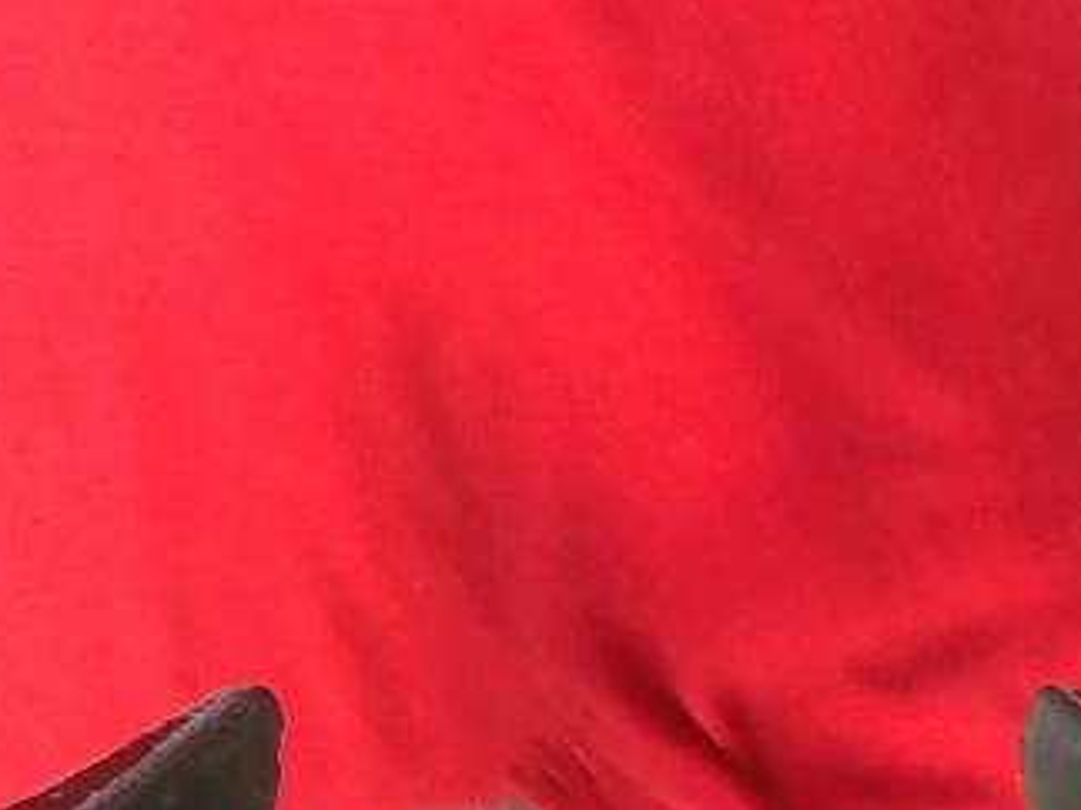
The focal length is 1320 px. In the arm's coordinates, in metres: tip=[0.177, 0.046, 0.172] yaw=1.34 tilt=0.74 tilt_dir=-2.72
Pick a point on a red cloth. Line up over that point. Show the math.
Red cloth: at (483, 242)
Spot straight below the gripper: (1013, 436)
Error right in the image ≈ -0.134 m
Error up in the image ≈ 0.037 m
Image right, in the arm's axes = (cos(yaw), sin(yaw)) = (cos(1.34), sin(1.34)) = (0.229, 0.973)
Image up, in the arm's axes = (-sin(yaw), cos(yaw)) = (-0.973, 0.229)
Move = error right * image right + error up * image up = -0.134 * (0.229, 0.973) + 0.037 * (-0.973, 0.229) = (-0.067, -0.122) m
New position = tip + move = (0.177, 0.046) + (-0.067, -0.122) = (0.110, -0.076) m
Length of the move = sqrt((-0.067)^2 + (-0.122)^2) = 0.139 m
Lined up already (within 0.02 m)? 0.139 >= 0.02, so no
